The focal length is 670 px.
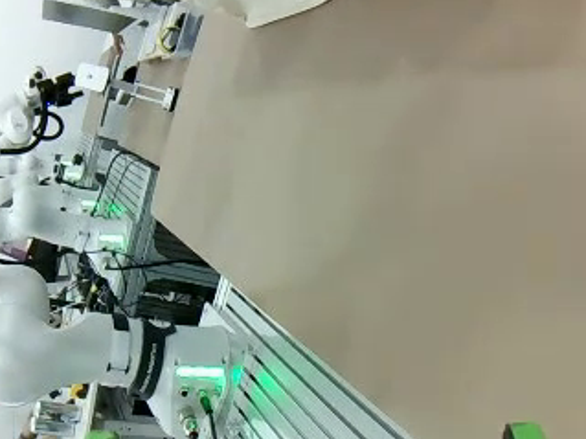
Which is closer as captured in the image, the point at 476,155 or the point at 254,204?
the point at 476,155

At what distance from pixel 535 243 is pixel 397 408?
14.8 cm

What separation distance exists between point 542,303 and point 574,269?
0.086 feet

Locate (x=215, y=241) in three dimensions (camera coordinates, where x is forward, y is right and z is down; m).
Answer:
(0.816, -0.095, 0.026)

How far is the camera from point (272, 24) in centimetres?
82.1

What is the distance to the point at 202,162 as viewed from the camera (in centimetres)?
94.9

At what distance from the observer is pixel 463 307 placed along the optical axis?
386mm

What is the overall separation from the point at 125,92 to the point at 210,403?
1.914 m

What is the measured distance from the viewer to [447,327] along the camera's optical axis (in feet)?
1.295

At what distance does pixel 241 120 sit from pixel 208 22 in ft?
1.291

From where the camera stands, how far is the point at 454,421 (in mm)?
368

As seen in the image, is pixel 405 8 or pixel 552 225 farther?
pixel 405 8

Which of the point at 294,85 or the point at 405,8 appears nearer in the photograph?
the point at 405,8

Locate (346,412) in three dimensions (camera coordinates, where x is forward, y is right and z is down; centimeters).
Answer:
(73.7, 6.0, 22.0)

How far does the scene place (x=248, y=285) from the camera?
68.8 centimetres

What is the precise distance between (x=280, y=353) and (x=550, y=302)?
0.632 meters

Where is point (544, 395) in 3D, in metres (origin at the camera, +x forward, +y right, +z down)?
(0.313, 0.128, 0.088)

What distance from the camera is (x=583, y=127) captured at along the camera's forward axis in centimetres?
33.1

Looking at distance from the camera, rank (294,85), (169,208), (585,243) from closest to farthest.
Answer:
(585,243)
(294,85)
(169,208)

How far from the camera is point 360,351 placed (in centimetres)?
47.3

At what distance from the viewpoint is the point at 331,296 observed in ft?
1.744

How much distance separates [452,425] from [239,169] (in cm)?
49.5

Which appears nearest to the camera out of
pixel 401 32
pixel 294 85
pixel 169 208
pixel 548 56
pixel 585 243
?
pixel 585 243
